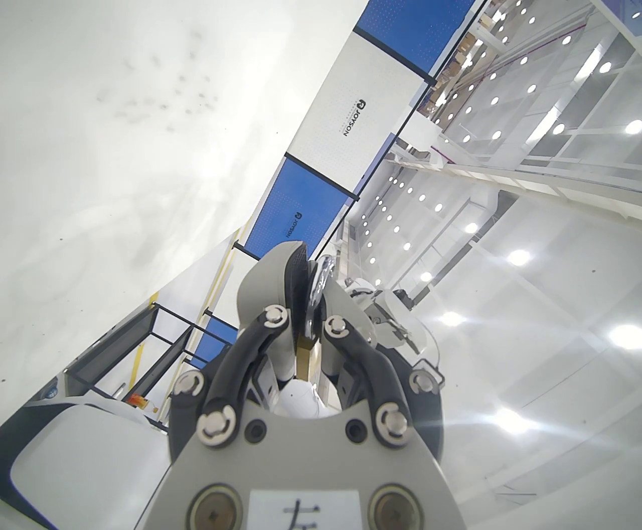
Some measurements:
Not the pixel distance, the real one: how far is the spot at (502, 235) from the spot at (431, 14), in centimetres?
749.4 cm
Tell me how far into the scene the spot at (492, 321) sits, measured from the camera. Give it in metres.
6.631 m
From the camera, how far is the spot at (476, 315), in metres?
7.102 m
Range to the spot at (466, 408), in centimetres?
617.5 cm
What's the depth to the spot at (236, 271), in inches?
161.7 in
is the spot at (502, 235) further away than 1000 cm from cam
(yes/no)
no
